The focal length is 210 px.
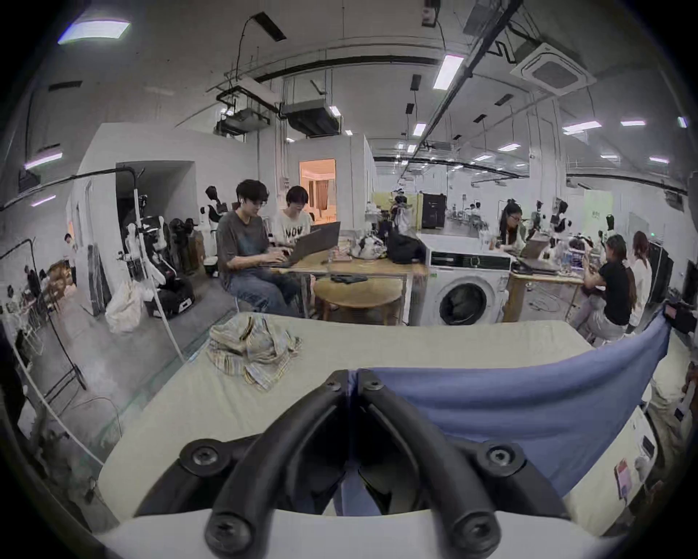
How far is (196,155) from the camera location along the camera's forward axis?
3.086 metres

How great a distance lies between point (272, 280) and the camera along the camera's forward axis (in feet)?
5.120

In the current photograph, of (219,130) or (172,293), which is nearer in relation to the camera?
(172,293)

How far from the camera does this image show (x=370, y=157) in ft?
19.852

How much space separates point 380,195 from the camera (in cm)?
644.6

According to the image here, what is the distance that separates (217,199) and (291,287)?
8.115ft

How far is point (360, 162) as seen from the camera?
525.9 centimetres

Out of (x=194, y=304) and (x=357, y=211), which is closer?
(x=194, y=304)

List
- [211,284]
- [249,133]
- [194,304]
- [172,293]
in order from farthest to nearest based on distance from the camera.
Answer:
[249,133]
[211,284]
[194,304]
[172,293]

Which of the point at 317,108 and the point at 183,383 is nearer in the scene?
the point at 183,383

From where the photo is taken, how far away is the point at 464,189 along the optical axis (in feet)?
20.997

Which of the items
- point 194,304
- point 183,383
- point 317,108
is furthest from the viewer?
point 317,108

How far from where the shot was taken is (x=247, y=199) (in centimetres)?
126.6

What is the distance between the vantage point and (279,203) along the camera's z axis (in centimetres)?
537.2

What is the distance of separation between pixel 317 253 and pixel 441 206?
678.5 cm

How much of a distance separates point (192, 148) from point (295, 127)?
8.294ft

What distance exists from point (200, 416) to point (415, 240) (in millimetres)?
1370

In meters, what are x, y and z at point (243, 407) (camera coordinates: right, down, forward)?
(-0.319, 0.383, 0.494)

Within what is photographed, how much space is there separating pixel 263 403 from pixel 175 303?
222.9cm

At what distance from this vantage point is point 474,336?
816mm

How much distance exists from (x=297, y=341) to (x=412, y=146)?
26.094 ft

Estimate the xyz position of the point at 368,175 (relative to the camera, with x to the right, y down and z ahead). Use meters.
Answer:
(0.613, -3.304, 5.977)

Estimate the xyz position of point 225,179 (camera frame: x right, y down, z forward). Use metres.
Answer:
(-2.981, -2.434, 4.042)
